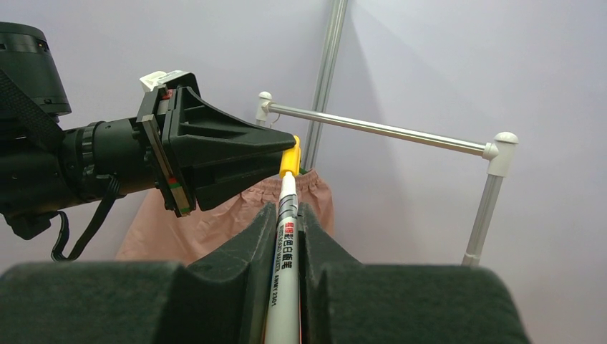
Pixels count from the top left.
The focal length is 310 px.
| nearest pick (the spot at pixel column 160, row 132, the spot at pixel column 358, row 54) | the spot at pixel column 160, row 132 |
| Euclidean distance the spot at pixel column 186, row 22 to the spot at pixel column 545, row 66 | 27.8 in |
| camera depth of the spot at pixel column 186, row 22 | 24.5 in |
| the spot at pixel column 285, row 56 depth | 31.3 in |
